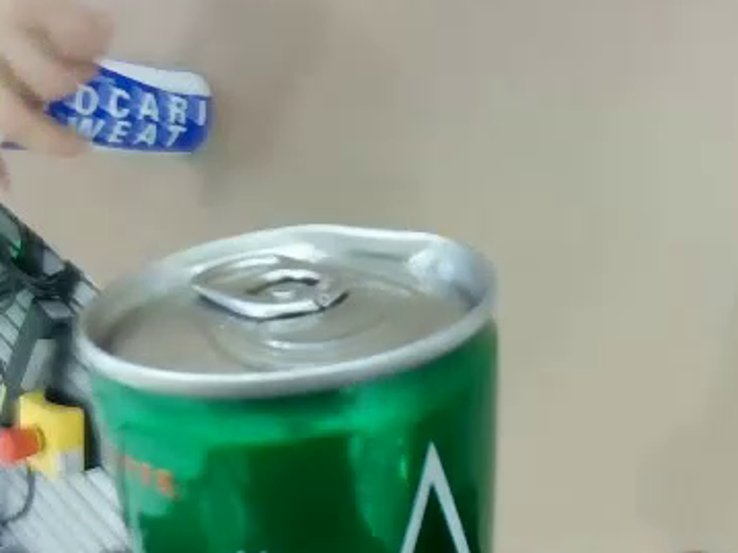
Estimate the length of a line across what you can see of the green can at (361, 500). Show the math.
Actual size ≈ 5.2 cm
Edge pixels: (122, 495), (492, 503)
Size in pixels = √((492 − 122)² + (503 − 495)²) = 370 px
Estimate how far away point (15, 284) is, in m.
0.78
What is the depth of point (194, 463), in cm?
8.8
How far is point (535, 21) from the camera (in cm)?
30.8
